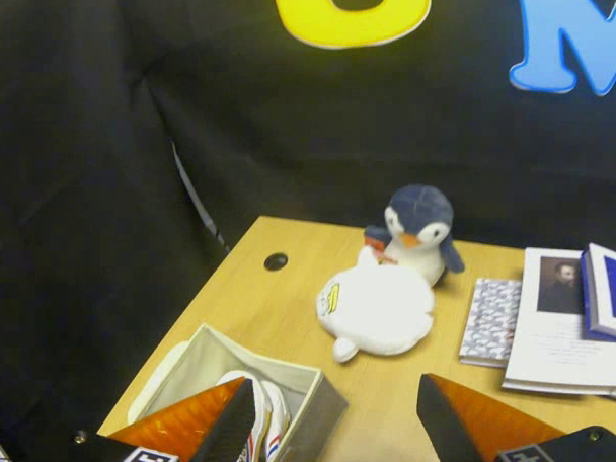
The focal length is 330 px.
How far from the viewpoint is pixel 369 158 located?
0.695m

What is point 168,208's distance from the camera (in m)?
1.082

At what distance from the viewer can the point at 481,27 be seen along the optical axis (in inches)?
15.19

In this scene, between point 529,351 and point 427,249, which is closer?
point 529,351

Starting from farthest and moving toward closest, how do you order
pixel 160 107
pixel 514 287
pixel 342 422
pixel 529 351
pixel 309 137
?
pixel 160 107 → pixel 309 137 → pixel 514 287 → pixel 342 422 → pixel 529 351

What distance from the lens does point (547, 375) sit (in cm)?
29.0

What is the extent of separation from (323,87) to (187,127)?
494mm

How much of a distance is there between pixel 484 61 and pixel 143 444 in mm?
635

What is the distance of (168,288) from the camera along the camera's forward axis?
1.118 m

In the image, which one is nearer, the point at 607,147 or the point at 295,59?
the point at 607,147

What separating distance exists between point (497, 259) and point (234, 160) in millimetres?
740

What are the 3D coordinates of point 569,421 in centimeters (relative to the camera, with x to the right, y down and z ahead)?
(36.8, 30.5, 28.1)

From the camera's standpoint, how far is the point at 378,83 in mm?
563

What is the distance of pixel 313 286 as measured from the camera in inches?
26.18

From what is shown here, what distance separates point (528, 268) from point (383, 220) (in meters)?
0.385

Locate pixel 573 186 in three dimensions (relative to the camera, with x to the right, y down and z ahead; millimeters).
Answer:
(484, -106, 465)

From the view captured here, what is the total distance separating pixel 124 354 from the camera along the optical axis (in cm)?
94.6
